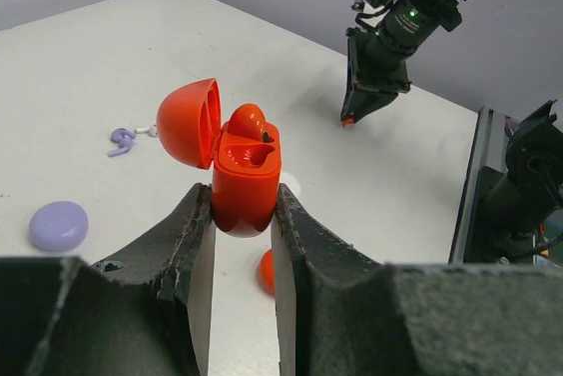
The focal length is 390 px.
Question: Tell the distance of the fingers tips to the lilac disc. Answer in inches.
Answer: ~10.4 inches.

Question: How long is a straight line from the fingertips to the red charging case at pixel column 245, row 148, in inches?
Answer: ~1.1 inches.

